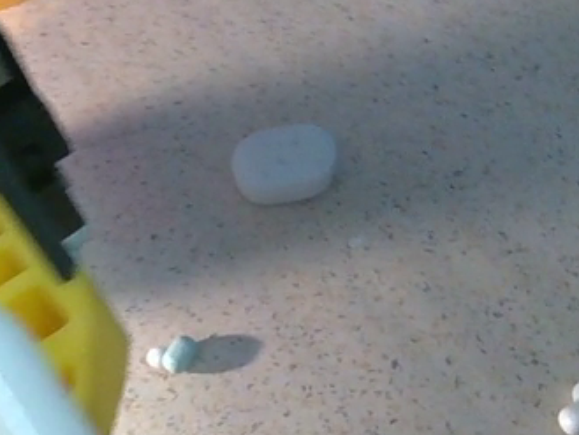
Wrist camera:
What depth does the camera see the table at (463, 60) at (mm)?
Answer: 447
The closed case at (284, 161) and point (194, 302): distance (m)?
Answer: 0.093
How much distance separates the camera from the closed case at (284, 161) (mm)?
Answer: 393
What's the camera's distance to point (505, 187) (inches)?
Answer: 15.9
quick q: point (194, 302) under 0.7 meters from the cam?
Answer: Yes.
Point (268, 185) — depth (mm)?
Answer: 392
